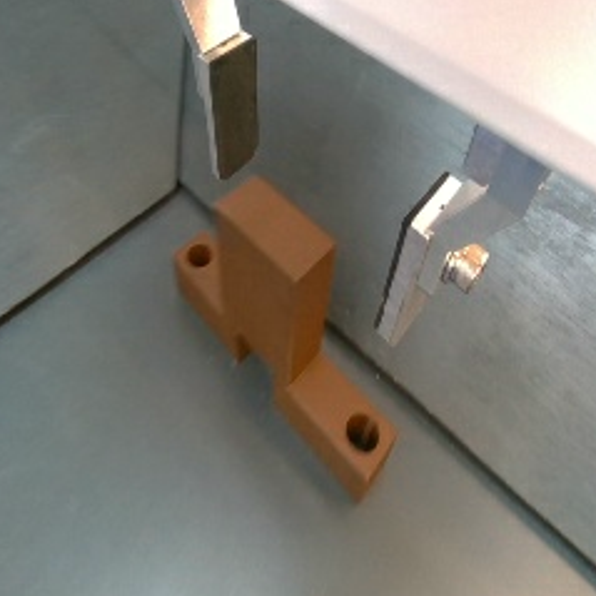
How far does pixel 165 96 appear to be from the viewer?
35.2 cm

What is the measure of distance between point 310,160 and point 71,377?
20.9 centimetres

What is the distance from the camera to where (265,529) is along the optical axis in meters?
0.22

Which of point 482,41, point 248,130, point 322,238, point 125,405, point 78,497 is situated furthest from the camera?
point 125,405

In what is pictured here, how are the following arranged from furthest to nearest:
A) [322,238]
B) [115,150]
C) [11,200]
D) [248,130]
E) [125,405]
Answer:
1. [115,150]
2. [11,200]
3. [125,405]
4. [322,238]
5. [248,130]

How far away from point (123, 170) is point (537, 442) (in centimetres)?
33.8

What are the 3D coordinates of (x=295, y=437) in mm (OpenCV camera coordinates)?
(-2, 68, 251)

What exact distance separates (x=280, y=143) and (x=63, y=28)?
184 mm

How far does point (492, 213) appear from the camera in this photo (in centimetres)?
9.7

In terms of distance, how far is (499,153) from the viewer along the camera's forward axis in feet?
0.30

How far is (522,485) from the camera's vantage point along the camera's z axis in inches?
9.15

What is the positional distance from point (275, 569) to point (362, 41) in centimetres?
20.2

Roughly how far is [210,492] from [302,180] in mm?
182

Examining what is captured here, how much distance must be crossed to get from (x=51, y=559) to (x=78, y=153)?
0.22 m

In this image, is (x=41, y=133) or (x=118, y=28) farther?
(x=118, y=28)

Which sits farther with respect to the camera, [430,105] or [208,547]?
[430,105]

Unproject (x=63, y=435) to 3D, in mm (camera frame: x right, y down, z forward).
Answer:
(-149, 66, 240)

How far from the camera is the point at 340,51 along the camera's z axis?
29.7 cm

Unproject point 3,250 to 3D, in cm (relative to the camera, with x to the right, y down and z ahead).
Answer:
(-21.5, -2.6, 27.5)

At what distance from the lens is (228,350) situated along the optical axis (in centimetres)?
28.0

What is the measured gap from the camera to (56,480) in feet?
0.74

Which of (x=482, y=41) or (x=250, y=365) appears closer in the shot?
(x=482, y=41)

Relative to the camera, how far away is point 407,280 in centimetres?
12.0
